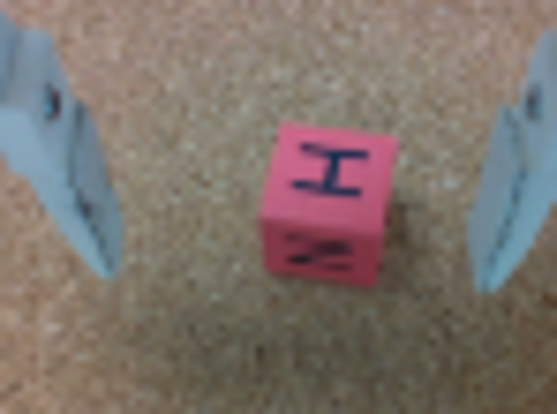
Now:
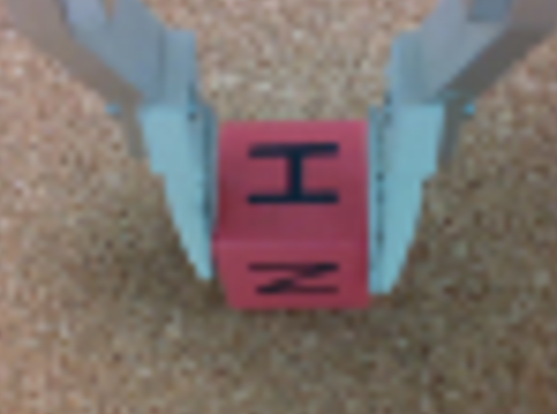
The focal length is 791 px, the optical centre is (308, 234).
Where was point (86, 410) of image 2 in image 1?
[168, 322]
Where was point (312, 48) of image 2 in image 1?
[354, 51]
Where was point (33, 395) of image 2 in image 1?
[126, 308]
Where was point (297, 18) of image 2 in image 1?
[342, 26]
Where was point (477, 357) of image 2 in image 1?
[477, 299]
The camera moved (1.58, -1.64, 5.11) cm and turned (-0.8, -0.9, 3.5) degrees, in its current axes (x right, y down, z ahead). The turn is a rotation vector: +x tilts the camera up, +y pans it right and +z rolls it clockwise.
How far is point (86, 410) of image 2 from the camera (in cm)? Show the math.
Same point in image 1: (168, 322)
Lens distortion: small
Without the rotation = (168, 322) rotated by (0.8, 0.9, -3.5) degrees = (186, 319)
Parallax in x = 186 - 86 = 100 px
Pixels from centre = 186 - 308 = -122 px
Depth = (focal length * move right - pixels from centre * move ahead) / parallax = (791 * 1.58 - (-122) * 5.11) / 100 = (1249.78 - (-623.42)) / 100 = 1873.2 / 100 = 18.7 cm
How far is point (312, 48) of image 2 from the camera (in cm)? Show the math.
Same point in image 1: (354, 51)
Lens distortion: small
Without the rotation = (354, 51) rotated by (0.8, 0.9, -3.5) degrees = (355, 36)
Parallax in x = 355 - 312 = 43 px
Pixels from centre = 355 - 308 = 47 px
Depth = (focal length * move right - pixels from centre * move ahead) / parallax = (791 * 1.58 - 47 * 5.11) / 43 = (1249.78 - 240.17) / 43 = 1009.61 / 43 = 23.5 cm
